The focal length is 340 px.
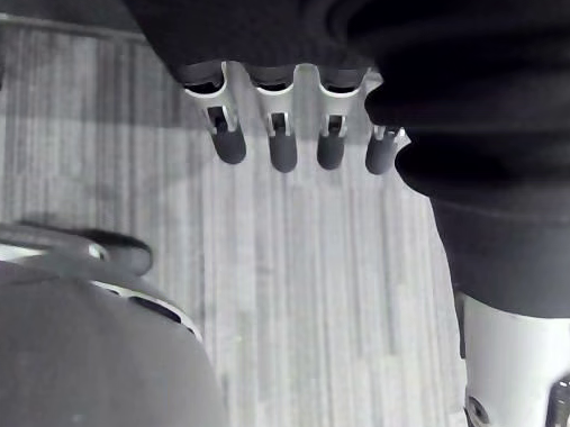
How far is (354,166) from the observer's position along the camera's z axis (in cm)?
73.1

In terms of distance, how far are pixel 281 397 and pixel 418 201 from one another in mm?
510

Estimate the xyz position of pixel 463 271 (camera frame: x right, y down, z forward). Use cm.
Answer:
(5.0, 1.6, 9.2)

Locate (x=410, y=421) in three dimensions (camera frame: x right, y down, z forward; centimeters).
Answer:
(26.1, 43.1, 67.5)

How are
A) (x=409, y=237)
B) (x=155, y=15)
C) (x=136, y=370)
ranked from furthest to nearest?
(x=409, y=237)
(x=136, y=370)
(x=155, y=15)

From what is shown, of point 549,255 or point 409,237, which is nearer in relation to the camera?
point 549,255

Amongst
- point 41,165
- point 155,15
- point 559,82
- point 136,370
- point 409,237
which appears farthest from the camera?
point 409,237

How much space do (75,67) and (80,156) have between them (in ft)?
0.484

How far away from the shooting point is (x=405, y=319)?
28.01 inches

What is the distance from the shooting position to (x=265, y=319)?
0.613m

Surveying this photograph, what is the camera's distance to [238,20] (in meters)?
0.086

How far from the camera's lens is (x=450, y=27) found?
61 millimetres

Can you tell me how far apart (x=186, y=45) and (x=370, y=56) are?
0.167ft

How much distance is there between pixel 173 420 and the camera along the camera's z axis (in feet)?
0.545

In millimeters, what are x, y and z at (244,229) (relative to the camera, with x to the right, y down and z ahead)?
(-72, 30, 629)

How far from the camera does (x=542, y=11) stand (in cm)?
5.2

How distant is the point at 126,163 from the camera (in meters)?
0.584

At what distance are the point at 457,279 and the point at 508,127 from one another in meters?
0.049

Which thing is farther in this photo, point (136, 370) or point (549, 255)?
point (136, 370)

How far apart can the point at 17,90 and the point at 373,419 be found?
837 millimetres

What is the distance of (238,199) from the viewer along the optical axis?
0.635 metres

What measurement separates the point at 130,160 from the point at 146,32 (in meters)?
0.542
